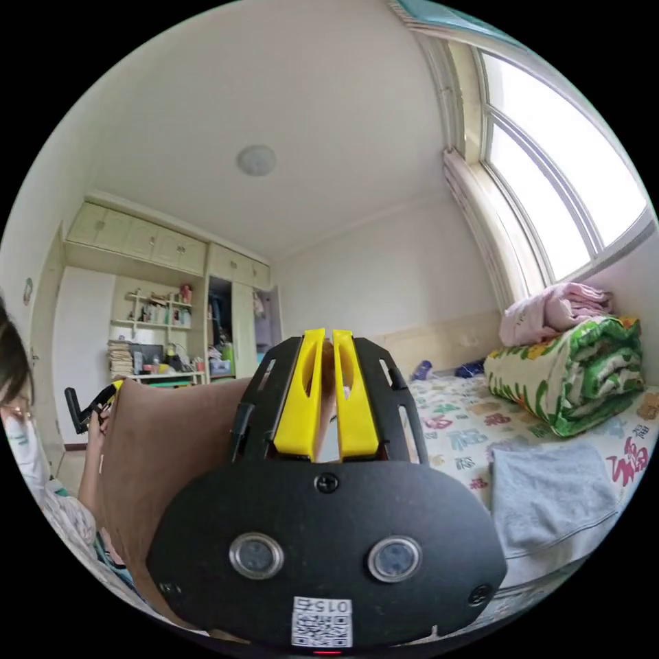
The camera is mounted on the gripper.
In the comparison between the spot at pixel <177, 322> and the patterned sheet located at <453, 419>, the closer to the camera is the patterned sheet located at <453, 419>.
The spot at pixel <463, 282> has a depth from the camera of two hundred sixty-five centimetres.
Depth-wise, of the spot at pixel <215, 190> and the spot at pixel <496, 365>, the nearer is the spot at pixel <496, 365>.
The z-distance from the camera to the spot at pixel <283, 237> is three hundred seventy-seven centimetres.
Seen from the camera, the spot at pixel <302, 292> lies at a depth of four hundred eleven centimetres.
In this image, the depth of the spot at pixel <477, 426> is roughly seventy-two centimetres.
Taking depth into account, the spot at pixel <302, 292> and the patterned sheet located at <453, 419> are three hundred seventy centimetres apart.
